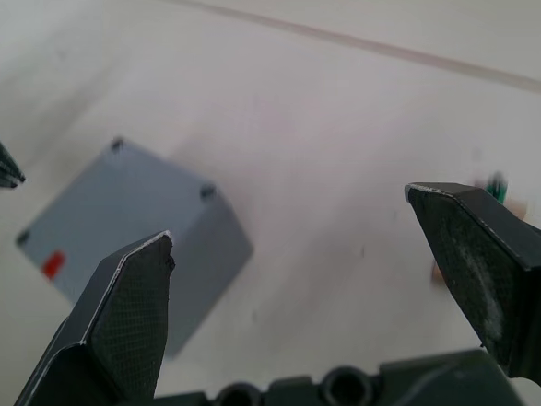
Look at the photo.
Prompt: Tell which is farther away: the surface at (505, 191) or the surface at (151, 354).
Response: The surface at (505, 191).

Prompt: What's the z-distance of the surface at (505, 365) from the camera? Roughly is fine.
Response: 68 mm.

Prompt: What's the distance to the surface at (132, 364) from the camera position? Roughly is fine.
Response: 70 mm.

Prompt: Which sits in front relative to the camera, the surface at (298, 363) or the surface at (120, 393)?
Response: The surface at (120, 393).

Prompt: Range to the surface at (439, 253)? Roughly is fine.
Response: 90 mm.

